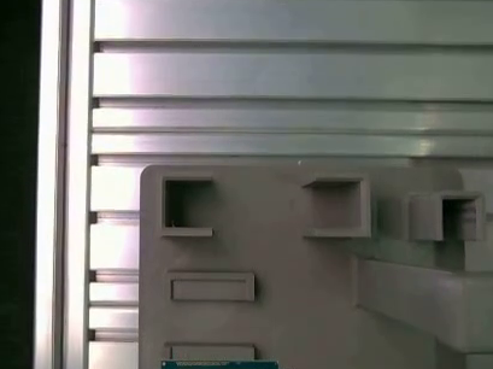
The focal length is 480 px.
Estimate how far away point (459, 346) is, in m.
0.18
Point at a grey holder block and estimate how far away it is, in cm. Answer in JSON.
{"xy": [474, 315], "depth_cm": 17.8}
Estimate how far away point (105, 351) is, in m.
0.32
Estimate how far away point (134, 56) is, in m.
0.33
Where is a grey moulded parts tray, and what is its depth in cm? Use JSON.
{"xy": [318, 268], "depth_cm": 31.8}
